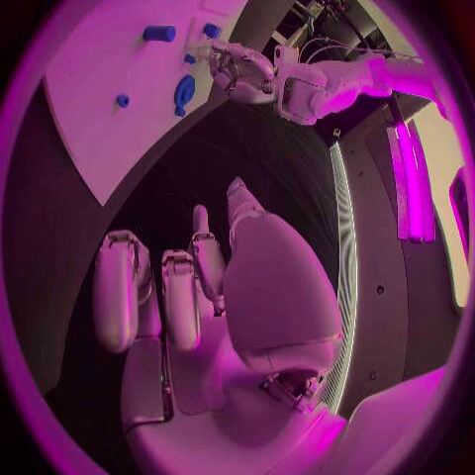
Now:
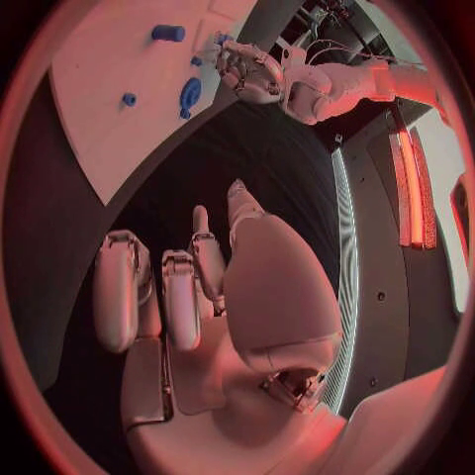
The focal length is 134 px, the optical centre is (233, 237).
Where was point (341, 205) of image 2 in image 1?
[340, 200]
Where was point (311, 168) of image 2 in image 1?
[309, 164]
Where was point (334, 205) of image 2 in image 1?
[333, 201]
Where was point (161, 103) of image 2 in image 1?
[156, 102]
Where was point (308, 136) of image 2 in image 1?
[306, 130]
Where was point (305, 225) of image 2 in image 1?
[304, 221]
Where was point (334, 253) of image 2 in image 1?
[334, 250]
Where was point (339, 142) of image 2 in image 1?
[338, 137]
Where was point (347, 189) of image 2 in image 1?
[346, 184]
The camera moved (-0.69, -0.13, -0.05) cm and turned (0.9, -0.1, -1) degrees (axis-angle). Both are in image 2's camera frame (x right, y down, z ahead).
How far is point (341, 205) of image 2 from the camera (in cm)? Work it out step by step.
Same point in image 1: (340, 200)
Lens distortion: too large to triangulate
Depth ≈ 155.7 cm
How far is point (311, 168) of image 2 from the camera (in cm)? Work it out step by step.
Same point in image 1: (309, 164)
Lens distortion: too large to triangulate
Depth ≈ 134.8 cm
